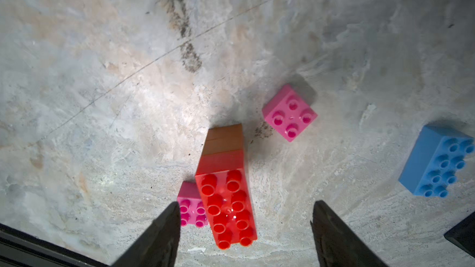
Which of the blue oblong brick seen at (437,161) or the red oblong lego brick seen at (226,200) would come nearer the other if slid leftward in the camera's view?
the blue oblong brick
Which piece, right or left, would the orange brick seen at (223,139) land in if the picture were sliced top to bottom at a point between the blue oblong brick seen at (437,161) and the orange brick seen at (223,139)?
left
